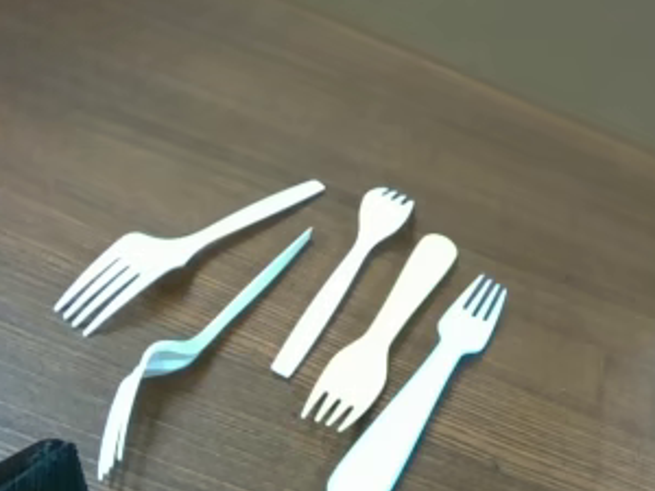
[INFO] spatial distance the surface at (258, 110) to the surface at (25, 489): 0.407 metres
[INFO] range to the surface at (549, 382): 0.347 metres
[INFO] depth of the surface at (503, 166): 0.501 metres
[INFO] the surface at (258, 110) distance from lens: 0.477 metres
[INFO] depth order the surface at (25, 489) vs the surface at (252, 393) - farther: the surface at (252, 393)
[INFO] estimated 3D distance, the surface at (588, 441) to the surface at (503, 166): 0.233 metres
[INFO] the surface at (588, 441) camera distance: 0.322 metres
